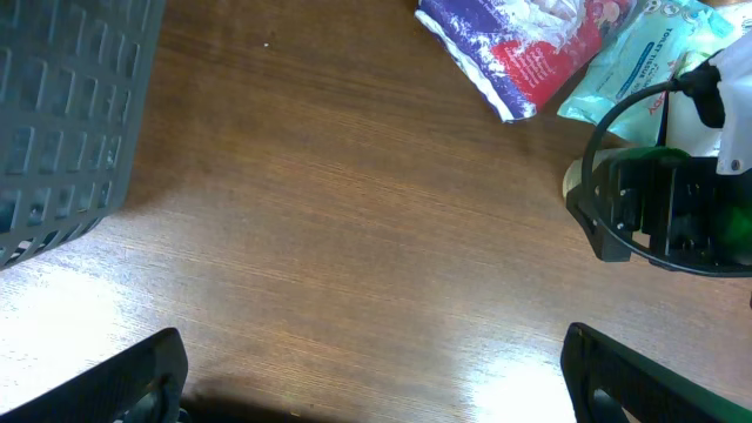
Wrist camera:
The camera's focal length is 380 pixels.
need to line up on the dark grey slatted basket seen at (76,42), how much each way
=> left: 7.2 in and up: 2.5 in
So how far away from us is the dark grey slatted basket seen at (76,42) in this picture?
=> 9.0 in
